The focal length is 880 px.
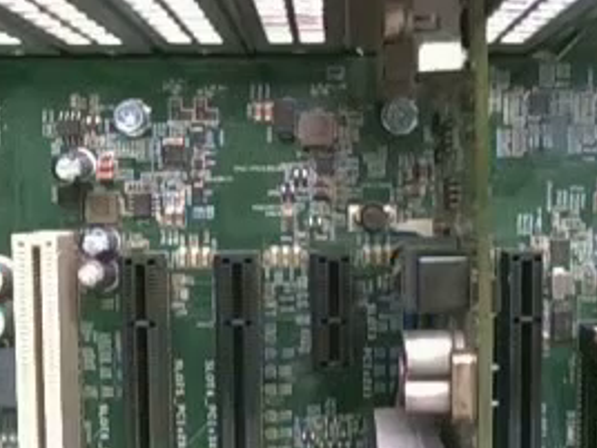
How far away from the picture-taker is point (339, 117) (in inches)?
7.67

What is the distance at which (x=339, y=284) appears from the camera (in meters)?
0.19

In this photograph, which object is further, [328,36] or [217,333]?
[217,333]

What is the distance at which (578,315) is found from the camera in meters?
0.19

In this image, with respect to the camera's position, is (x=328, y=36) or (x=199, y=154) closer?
(x=328, y=36)

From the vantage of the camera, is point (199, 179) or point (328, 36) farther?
point (199, 179)

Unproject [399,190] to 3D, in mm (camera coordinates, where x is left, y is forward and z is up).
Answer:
(-23, 195, 7)

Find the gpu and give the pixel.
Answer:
[442,373]

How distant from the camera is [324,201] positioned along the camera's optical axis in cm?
19.5

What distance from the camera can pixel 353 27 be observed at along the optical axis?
166 millimetres

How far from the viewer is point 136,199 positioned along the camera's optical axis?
0.645 feet

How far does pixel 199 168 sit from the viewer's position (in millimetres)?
196

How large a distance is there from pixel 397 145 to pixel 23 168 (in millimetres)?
83

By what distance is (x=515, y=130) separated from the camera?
0.19 m

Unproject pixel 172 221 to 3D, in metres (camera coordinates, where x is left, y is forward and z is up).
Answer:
(0.027, 0.197, 0.000)

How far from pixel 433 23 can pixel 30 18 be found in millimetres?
76

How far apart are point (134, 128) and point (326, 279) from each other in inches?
2.11

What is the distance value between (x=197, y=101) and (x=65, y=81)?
0.03m

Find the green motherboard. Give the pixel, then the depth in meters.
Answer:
(210, 154), 0.196 meters
